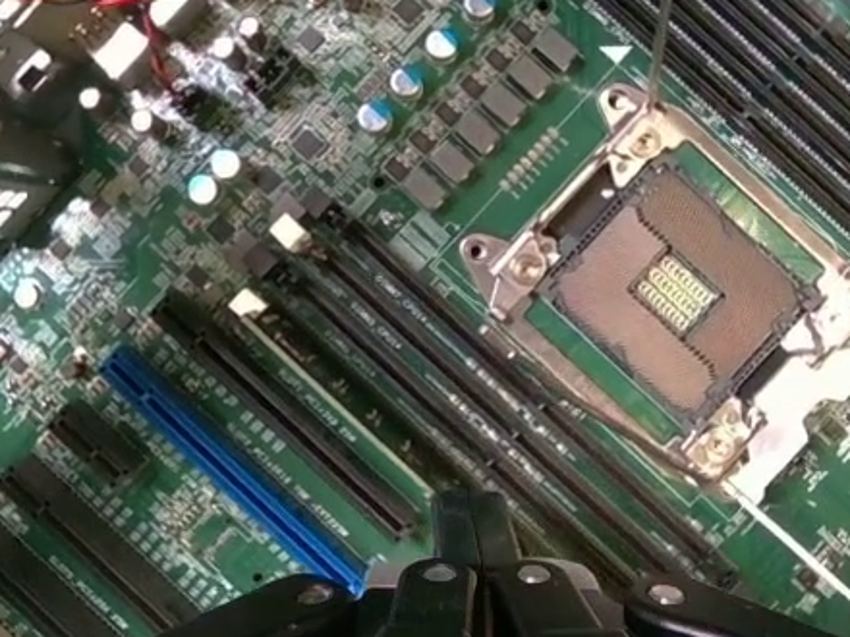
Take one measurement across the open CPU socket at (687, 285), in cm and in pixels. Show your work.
Real size ~ 7.9 cm
Edges: (580, 404), (774, 191)
Apparent size = sqrt((774 - 580)**2 + (404 - 191)**2) = 288 px
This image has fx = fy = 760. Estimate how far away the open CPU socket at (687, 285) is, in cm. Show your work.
Distance = focal length * real size / apparent size = 760 * 7.9 / 288 = 20.8 cm
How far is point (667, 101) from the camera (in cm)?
20.9
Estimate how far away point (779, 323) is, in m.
0.204
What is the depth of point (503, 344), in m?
0.207
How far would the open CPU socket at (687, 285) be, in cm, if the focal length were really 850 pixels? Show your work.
Distance = focal length * real size / apparent size = 850 * 7.9 / 288 = 23.3 cm
